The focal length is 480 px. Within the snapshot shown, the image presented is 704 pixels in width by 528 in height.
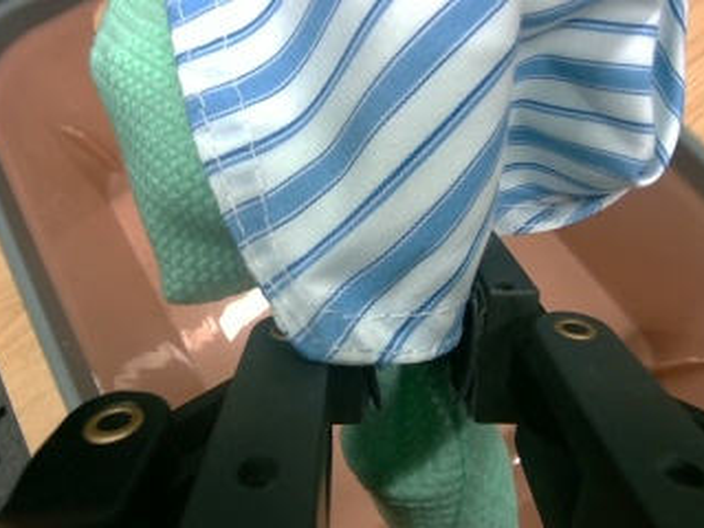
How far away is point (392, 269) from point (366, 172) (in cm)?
1.4

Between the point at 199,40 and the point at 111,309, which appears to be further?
the point at 111,309

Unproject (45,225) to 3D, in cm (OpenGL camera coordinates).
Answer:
(-12.1, 1.5, -19.2)

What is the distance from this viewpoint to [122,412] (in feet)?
0.212

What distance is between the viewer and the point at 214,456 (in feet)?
0.182

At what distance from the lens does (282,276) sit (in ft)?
0.224

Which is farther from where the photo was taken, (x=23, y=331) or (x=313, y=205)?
(x=23, y=331)

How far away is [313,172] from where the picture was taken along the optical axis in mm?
64

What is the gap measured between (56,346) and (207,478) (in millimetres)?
129

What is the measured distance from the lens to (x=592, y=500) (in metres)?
0.055

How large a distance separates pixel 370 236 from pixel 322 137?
1.5 centimetres

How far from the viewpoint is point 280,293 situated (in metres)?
0.069

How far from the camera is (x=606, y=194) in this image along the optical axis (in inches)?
3.60

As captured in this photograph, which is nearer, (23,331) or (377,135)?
(377,135)

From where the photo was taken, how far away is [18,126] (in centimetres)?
20.8

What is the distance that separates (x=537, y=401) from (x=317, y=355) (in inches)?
1.37

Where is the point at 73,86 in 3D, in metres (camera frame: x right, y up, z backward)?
(-0.127, 0.081, -0.222)

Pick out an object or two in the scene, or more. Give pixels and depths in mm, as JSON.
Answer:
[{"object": "striped cloth", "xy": [399, 166], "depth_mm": 61}]
